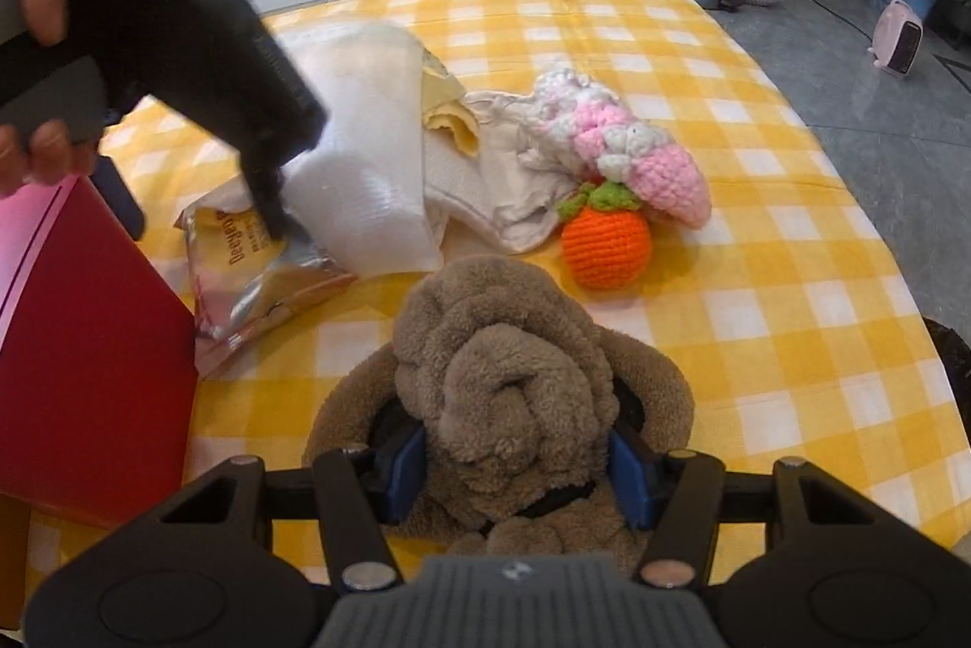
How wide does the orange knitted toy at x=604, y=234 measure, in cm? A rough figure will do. About 4 centimeters
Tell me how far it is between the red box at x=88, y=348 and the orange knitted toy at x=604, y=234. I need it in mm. About 209 millimeters
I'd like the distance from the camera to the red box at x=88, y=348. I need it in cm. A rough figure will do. About 13 centimeters
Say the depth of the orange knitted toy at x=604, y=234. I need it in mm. About 206 millimeters
